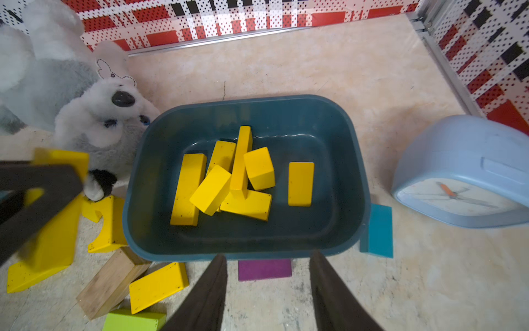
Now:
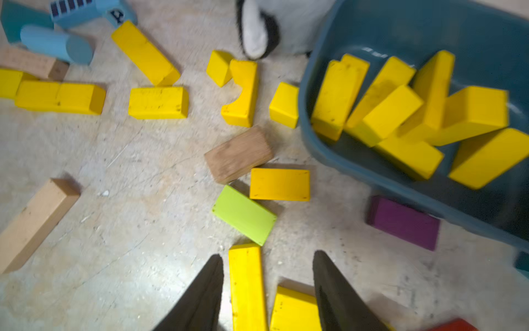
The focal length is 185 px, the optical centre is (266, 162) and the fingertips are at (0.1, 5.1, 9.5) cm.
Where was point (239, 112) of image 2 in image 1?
[103, 244]
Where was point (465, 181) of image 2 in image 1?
[299, 203]
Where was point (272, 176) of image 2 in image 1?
[147, 283]
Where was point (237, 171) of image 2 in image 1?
[109, 297]
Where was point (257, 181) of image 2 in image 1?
[135, 294]
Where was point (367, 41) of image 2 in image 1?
[200, 136]
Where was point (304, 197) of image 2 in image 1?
[178, 286]
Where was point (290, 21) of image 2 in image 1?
[113, 165]
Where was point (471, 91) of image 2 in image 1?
[245, 157]
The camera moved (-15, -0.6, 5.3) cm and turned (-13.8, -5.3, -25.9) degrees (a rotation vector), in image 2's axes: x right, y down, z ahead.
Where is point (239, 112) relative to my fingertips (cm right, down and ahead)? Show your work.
Same point in image 1: (103, 244)
Lens distortion: small
Corrected for the turn = (103, 244) rotated by (13.8, 5.3, 25.9) degrees = (127, 126)
Shift in x = 127 - 239 = -112 px
Pixels from centre = 127 - 266 = -139 px
Depth = (focal length * move right - pixels from centre * move ahead) / shift = (185 * (-15) - (-139) * 5.3) / (-112) = (-2775 - (-736.7)) / (-112) = -2038.3 / (-112) = 18.2 cm
Right of the camera ≈ -2.7 cm
Down from the camera ≈ -4.6 cm
Offset = (right, down, depth) - fingertips = (-2.7, -4.6, 18.2) - (0.1, 5.1, 9.5) = (-2.8, -9.7, 8.7) cm
Between the fingers? no
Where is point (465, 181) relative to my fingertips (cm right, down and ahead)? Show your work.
Same point in image 1: (299, 203)
Lens distortion: small
Corrected for the turn = (299, 203) rotated by (13.8, 5.3, 25.9) degrees = (304, 173)
Shift in x = 304 - 465 = -161 px
Pixels from centre = 304 - 266 = 38 px
Depth = (focal length * move right - pixels from centre * move ahead) / shift = (185 * (-15) - 38 * 5.3) / (-161) = (-2775 - 201.4) / (-161) = -2976.4 / (-161) = 18.5 cm
Right of the camera ≈ 19.9 cm
Down from the camera ≈ 1.7 cm
Offset = (right, down, depth) - fingertips = (19.9, 1.7, 18.5) - (0.1, 5.1, 9.5) = (19.8, -3.4, 9.0) cm
Between the fingers? no
